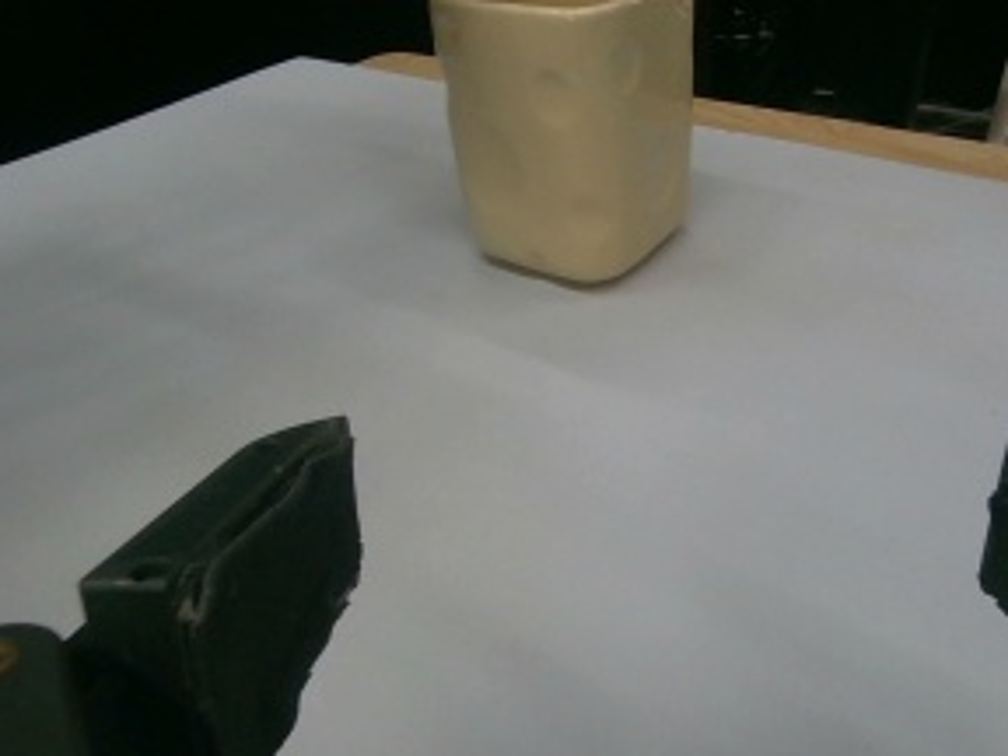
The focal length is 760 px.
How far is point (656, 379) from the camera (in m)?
0.275
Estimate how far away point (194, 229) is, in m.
0.396
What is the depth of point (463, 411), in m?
0.270
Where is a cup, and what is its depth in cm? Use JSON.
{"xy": [565, 68], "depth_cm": 26.0}
